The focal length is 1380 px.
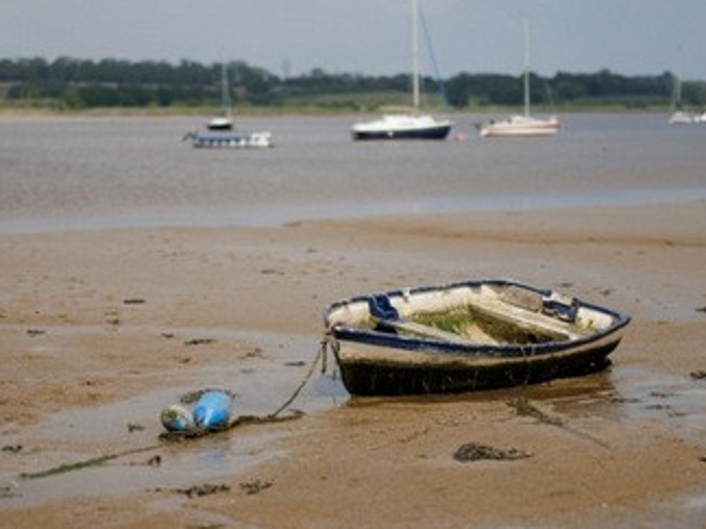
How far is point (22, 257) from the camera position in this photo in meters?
24.7

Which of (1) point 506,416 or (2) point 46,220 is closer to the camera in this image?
(1) point 506,416

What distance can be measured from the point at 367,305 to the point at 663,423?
3558 millimetres

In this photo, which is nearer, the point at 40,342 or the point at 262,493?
the point at 262,493

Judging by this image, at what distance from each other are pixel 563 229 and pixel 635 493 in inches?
797

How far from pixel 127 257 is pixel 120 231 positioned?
5353 mm

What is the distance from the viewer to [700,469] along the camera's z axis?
428 inches

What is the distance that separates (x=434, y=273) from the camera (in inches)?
887

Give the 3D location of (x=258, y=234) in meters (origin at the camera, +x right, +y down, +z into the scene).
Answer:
(-2.02, -0.65, 29.49)

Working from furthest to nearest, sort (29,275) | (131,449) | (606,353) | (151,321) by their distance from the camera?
(29,275)
(151,321)
(606,353)
(131,449)

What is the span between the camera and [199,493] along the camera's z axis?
1014 centimetres

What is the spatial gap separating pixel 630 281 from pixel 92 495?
519 inches

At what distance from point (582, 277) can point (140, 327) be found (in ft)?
26.1

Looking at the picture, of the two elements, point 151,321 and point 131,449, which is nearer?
point 131,449

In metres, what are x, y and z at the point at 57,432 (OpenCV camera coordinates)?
(-2.59, 1.47, 12.10)

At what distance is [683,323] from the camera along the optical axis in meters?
17.8

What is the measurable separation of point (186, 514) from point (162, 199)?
3285cm

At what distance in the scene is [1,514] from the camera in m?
9.62

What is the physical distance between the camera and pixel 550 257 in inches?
980

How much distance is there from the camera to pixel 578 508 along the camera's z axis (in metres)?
9.85

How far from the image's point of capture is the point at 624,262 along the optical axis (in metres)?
24.1

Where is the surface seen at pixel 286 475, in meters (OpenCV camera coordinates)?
(-0.51, 1.63, 10.69)

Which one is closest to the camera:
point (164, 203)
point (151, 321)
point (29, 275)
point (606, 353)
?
point (606, 353)
